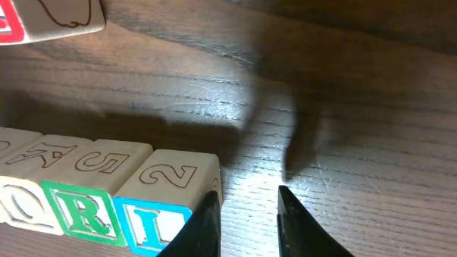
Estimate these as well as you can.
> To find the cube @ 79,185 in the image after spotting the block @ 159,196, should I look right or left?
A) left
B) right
A
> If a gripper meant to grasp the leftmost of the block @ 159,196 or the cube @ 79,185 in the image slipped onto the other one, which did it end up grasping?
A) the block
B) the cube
A
